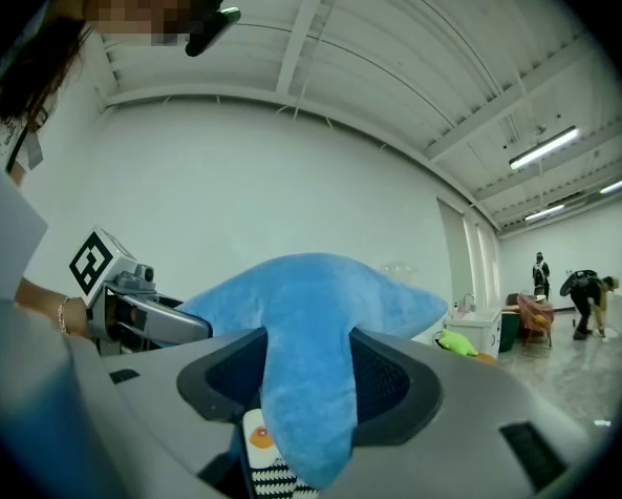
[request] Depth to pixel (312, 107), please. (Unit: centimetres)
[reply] 114 centimetres
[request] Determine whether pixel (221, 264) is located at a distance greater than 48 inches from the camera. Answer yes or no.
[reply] no
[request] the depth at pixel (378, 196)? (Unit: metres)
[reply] 1.33 metres
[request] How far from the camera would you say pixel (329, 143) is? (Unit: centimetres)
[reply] 130 centimetres
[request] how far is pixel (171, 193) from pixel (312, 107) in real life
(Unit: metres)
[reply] 1.32 metres
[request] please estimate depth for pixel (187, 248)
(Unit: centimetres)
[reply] 74 centimetres
